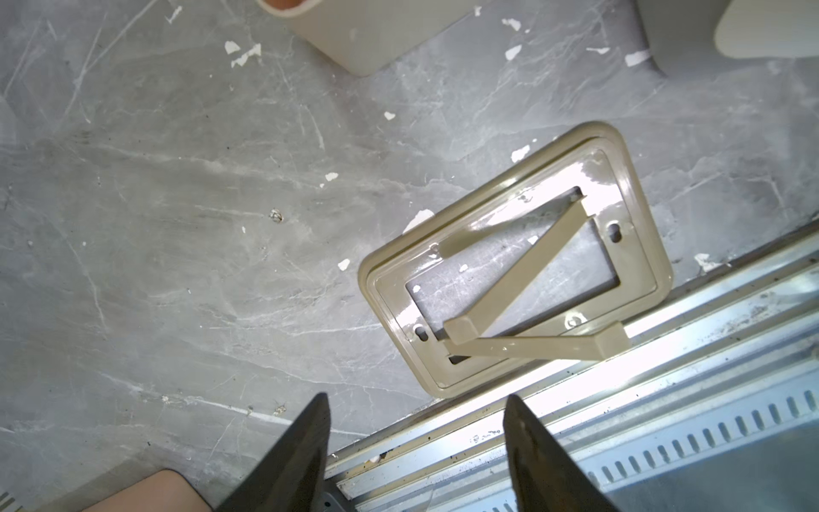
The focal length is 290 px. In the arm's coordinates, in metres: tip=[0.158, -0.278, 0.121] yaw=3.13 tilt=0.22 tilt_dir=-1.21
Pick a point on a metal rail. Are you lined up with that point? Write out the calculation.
Metal rail: pixel (665, 399)
Going straight down, the gripper lands at: (424, 278)
Gap right in the picture ≈ 0.181 m
Gap up in the picture ≈ -0.084 m
Picture right, in the arm's axes = (cos(yaw), sin(yaw)) = (cos(3.13), sin(3.13)) = (-1.000, 0.012)
Picture up, in the arm's axes = (-sin(yaw), cos(yaw)) = (-0.012, -1.000)
Move = gap right × picture right + gap up × picture up = 0.181 × (-1.000, 0.012) + (-0.084) × (-0.012, -1.000) = (-0.180, 0.086) m
Goal = tip + move = (0.158, -0.278) + (-0.180, 0.086) = (-0.022, -0.192) m
Length of the move = √((-0.180)² + 0.086²) = 0.199 m
Lined up (within 0.02 m)? 0.199 ≥ 0.02, so no
